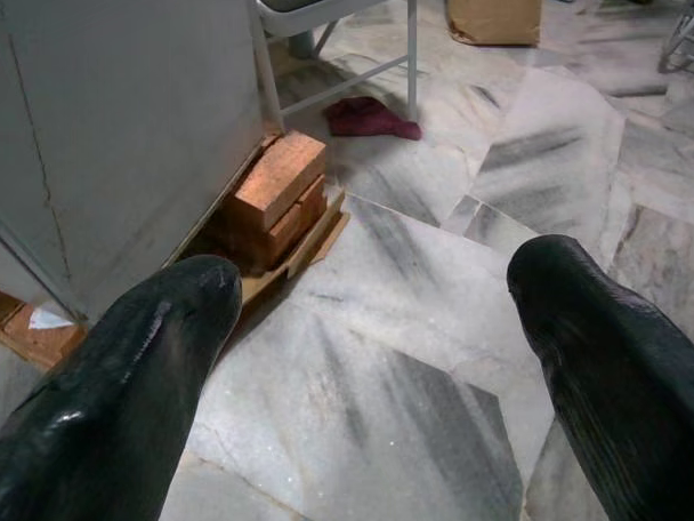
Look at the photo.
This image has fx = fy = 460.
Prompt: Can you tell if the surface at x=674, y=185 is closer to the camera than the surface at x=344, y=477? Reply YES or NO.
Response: NO.

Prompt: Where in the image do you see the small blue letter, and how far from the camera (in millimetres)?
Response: No small blue letter in view.

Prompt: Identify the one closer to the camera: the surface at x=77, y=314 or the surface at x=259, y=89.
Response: The surface at x=77, y=314.

